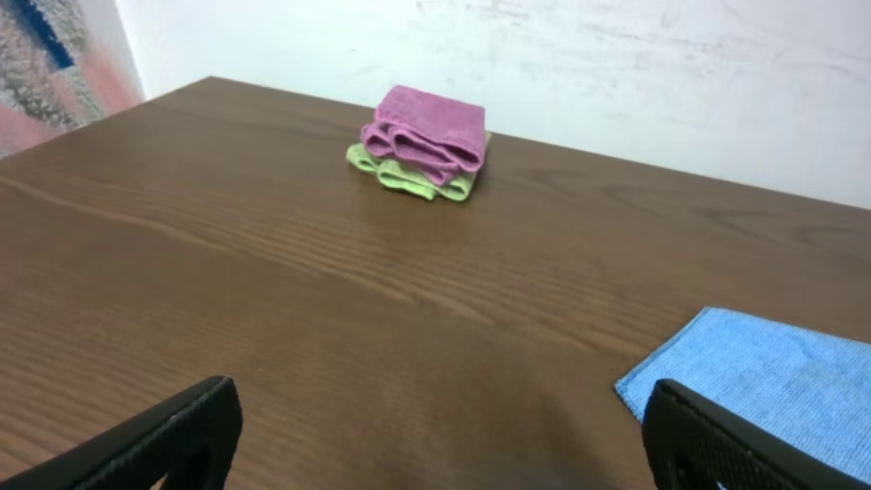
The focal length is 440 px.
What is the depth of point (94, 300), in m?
0.31
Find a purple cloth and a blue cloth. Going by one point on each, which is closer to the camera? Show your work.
Purple cloth: at (425, 131), depth ~ 42.2 cm
Blue cloth: at (784, 373), depth ~ 31.2 cm
Compare the depths: 31.2 < 42.2
Closer: blue cloth
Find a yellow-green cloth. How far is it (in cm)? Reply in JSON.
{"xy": [398, 176], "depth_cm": 44.2}
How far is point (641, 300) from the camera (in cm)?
36.6
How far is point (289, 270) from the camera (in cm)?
35.5
